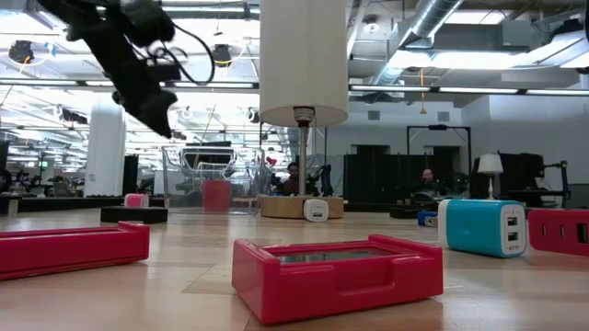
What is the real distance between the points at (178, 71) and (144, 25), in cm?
8.9
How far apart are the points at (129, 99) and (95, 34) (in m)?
0.104
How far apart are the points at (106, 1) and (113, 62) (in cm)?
8.7
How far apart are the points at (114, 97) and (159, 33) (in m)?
0.150
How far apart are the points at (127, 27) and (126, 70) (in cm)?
6.9
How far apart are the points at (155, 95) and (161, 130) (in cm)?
9.7
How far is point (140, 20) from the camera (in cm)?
48.5
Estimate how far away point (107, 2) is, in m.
0.453
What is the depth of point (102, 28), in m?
0.452
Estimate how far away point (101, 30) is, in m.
0.452
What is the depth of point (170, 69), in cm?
53.9
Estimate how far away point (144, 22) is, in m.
0.488
